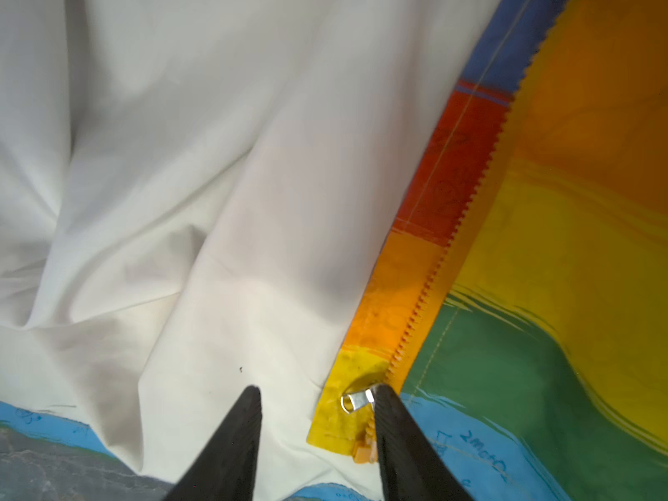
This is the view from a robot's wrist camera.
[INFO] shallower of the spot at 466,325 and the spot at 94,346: spot at 466,325
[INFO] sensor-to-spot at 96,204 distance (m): 0.111
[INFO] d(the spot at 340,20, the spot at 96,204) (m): 0.119
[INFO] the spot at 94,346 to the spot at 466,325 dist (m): 0.198
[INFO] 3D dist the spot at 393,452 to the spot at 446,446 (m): 0.104
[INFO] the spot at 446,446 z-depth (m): 0.149
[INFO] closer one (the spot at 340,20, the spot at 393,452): spot at 393,452
